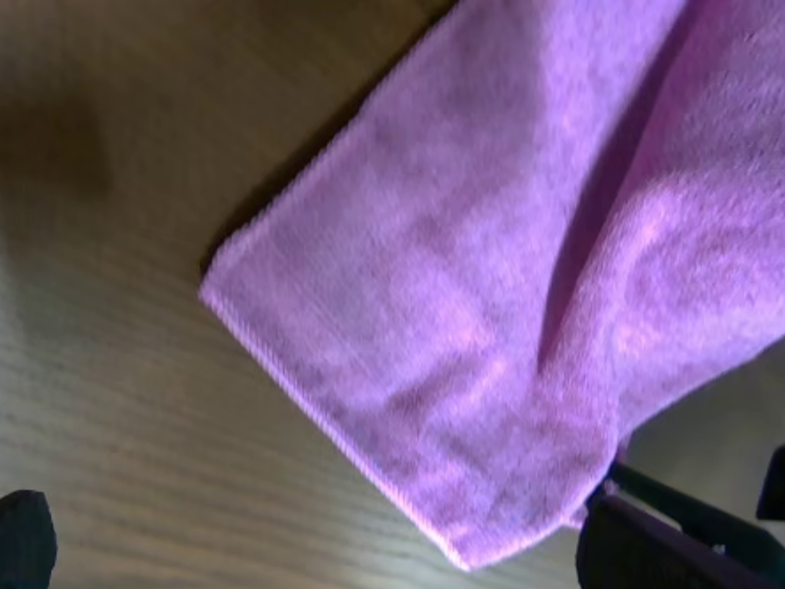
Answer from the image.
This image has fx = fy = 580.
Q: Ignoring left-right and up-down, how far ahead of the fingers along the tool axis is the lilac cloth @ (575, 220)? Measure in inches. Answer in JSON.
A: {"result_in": 5.5}
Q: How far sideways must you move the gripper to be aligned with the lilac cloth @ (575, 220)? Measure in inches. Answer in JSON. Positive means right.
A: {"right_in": 4.0}
